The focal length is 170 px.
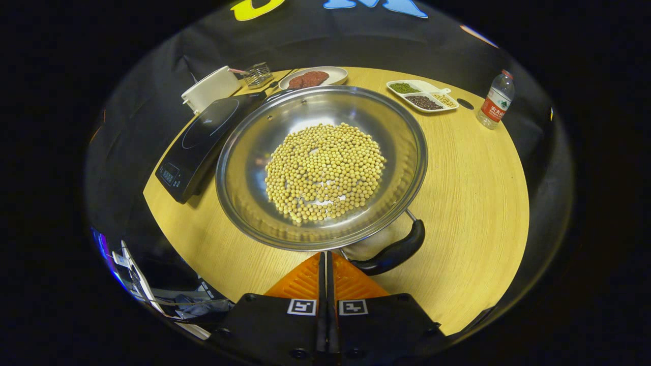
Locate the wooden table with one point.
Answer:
(473, 168)

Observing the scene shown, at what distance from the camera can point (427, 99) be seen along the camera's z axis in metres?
0.282

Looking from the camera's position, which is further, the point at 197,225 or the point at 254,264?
the point at 197,225

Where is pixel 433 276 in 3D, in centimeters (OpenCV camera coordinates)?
(13.3, 12.8, 14.2)

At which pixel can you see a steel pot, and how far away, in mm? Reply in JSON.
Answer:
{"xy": [244, 168], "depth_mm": 218}

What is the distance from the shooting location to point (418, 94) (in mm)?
290

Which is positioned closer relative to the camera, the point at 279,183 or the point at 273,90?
the point at 279,183

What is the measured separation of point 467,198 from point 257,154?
0.335 metres

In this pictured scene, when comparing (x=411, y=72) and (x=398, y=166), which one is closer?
(x=398, y=166)

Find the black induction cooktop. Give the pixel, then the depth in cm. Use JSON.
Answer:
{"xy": [203, 134], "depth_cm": 29.5}

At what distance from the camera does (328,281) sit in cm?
9.1

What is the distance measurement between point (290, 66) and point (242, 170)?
26.03 inches

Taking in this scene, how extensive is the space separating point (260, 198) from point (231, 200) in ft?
0.142

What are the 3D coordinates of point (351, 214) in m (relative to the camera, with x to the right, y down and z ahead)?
(0.030, 0.038, 0.191)

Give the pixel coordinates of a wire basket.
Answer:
[256,75]

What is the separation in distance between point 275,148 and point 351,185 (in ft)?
0.467

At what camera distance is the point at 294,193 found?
215 mm

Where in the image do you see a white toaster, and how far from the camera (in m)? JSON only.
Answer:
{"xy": [211, 94], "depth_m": 0.406}

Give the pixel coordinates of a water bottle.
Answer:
(495, 98)

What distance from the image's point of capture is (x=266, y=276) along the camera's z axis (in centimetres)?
18.4

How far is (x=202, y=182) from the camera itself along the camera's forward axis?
0.278 metres

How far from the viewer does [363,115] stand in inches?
9.04

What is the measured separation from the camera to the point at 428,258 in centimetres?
15.6
